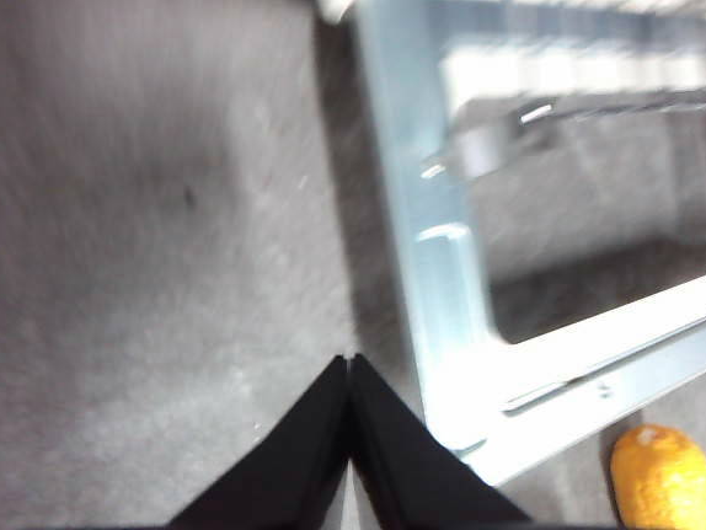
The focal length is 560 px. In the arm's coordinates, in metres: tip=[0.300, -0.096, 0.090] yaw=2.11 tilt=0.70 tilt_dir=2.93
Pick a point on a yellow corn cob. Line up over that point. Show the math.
Yellow corn cob: at (661, 476)
Going straight down, the gripper lands at: (244, 350)
Offset right in the image ≈ 0.193 m
Offset up in the image ≈ -0.064 m
Image right, in the arm's axes = (cos(yaw), sin(yaw)) = (cos(2.11), sin(2.11)) = (-0.513, 0.858)
Image up, in the arm's axes = (-sin(yaw), cos(yaw)) = (-0.858, -0.513)
Move = offset right · image right + offset up · image up = 0.193 · (-0.513, 0.858) + (-0.064) · (-0.858, -0.513) = (-0.044, 0.198) m
New position = tip + move = (0.300, -0.096) + (-0.044, 0.198) = (0.256, 0.102) m
Length of the move = √((-0.044)² + 0.198²) = 0.203 m
Lined up before the move (within 0.02 m)? 0.203 ≥ 0.02, so no
